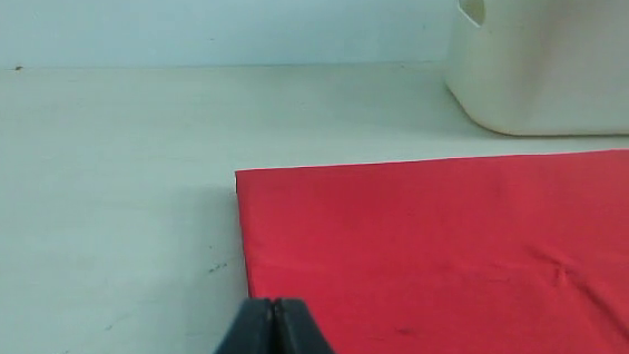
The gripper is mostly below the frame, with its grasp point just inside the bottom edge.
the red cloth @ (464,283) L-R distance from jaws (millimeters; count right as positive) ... 119
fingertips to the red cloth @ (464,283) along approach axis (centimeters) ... 20.1
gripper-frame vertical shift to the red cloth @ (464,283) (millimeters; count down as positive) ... 102
